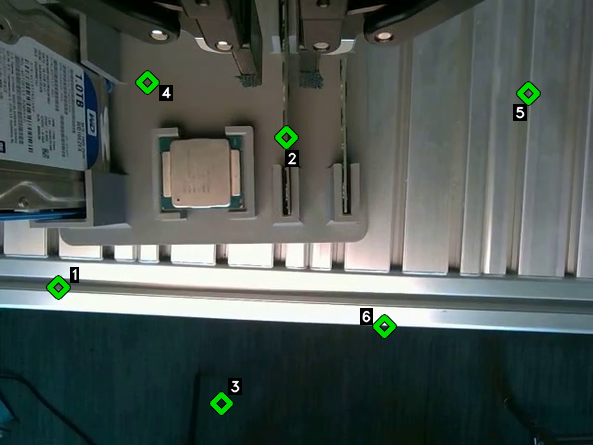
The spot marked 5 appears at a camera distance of 24.3 centimeters.
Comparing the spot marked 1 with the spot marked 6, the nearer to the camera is the spot marked 1.
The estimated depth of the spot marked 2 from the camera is 21.6 centimeters.
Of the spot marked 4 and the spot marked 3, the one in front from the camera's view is the spot marked 4.
